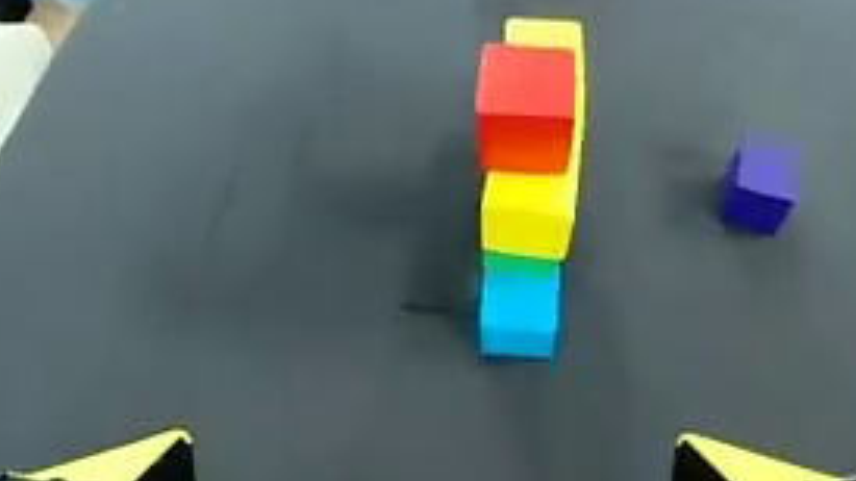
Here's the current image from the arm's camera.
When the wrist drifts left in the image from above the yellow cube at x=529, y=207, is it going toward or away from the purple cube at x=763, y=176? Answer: away from
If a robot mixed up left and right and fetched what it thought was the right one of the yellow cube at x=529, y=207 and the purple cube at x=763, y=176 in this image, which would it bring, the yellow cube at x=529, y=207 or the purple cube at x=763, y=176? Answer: the yellow cube
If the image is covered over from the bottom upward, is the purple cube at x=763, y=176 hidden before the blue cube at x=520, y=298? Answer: no
